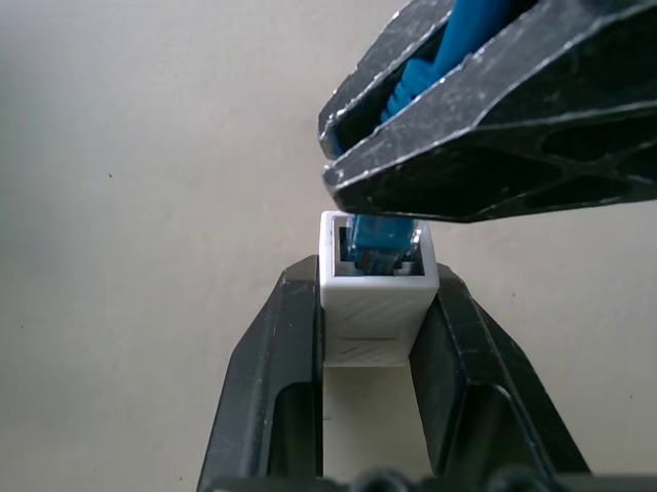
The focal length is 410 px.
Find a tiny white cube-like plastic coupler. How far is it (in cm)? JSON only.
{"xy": [375, 313], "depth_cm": 7.8}
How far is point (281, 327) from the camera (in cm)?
6.7
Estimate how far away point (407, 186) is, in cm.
5.8
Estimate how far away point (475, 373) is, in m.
0.062
